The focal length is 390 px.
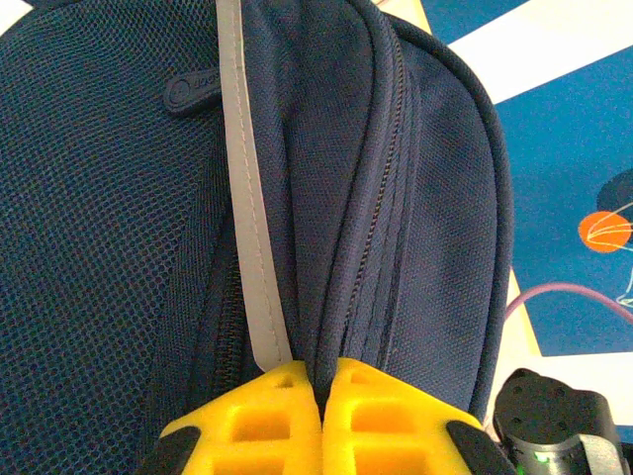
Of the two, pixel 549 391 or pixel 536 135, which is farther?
pixel 536 135

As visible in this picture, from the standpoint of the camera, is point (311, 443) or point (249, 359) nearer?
point (311, 443)

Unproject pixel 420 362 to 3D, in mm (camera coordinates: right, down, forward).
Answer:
(27, 33, 102)

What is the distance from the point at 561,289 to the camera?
59.9 centimetres

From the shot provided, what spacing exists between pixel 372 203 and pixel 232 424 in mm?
52

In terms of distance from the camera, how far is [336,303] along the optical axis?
79 millimetres

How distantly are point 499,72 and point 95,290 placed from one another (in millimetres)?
619

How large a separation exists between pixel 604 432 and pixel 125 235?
29.4cm

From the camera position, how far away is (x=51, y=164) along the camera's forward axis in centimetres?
12.6

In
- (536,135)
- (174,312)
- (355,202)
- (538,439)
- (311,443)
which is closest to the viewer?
(311,443)

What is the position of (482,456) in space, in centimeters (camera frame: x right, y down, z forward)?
(2.3, 3.1, 5.5)

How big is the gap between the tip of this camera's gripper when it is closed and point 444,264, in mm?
47

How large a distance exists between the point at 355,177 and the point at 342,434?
0.169 feet

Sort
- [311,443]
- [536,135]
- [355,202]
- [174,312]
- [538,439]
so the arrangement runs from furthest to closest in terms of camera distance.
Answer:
1. [536,135]
2. [538,439]
3. [174,312]
4. [355,202]
5. [311,443]

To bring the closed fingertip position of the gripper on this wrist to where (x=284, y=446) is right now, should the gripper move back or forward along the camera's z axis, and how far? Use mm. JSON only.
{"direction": "back", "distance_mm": 35}

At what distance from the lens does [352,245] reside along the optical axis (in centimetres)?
8.2

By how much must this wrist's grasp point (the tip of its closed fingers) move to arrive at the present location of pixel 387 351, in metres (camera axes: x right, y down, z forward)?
(0.016, -0.006, 0.004)

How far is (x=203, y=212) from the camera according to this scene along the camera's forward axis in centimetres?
11.8

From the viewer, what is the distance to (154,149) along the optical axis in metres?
0.129

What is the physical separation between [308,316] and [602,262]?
641mm

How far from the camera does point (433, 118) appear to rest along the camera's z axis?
0.382ft

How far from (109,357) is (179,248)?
0.036 meters

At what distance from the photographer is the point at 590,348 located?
23.75 inches

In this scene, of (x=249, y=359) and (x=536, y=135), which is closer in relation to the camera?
(x=249, y=359)

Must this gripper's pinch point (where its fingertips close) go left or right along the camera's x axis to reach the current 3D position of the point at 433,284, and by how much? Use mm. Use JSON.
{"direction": "right", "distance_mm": 31}

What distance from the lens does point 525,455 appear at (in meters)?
0.252

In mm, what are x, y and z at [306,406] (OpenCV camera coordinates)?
(-2, 30, 69)
